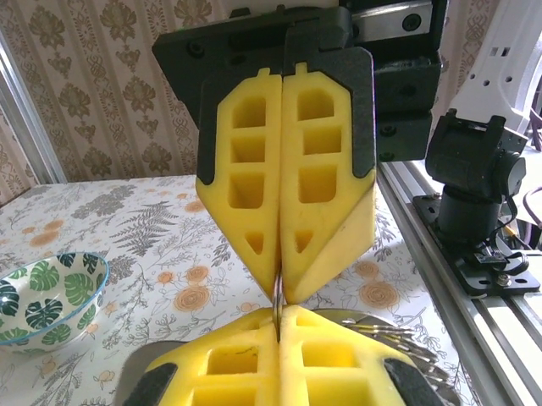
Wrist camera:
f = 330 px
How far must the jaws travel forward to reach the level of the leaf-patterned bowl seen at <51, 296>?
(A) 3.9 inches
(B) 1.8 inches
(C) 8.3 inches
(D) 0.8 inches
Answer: C
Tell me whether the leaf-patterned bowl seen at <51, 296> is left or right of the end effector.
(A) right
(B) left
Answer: B
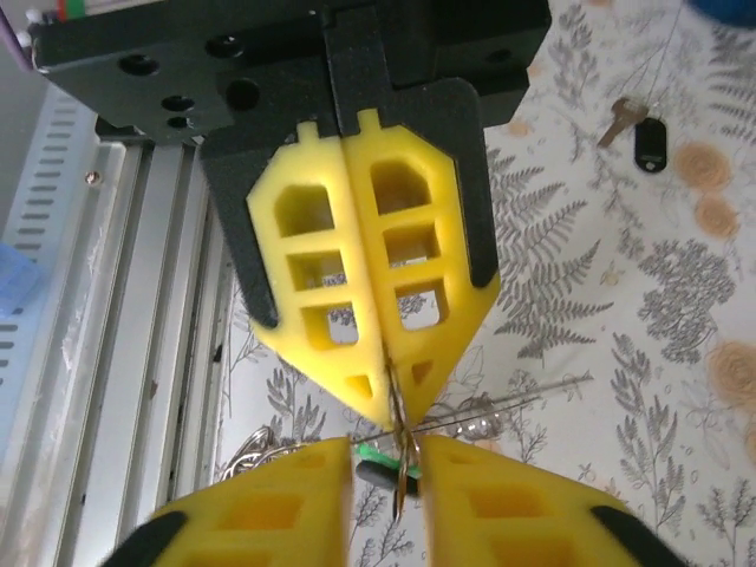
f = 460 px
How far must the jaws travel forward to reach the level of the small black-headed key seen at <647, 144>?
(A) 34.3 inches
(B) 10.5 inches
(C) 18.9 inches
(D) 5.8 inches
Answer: B
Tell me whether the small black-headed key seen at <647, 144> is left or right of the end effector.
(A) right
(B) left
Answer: A
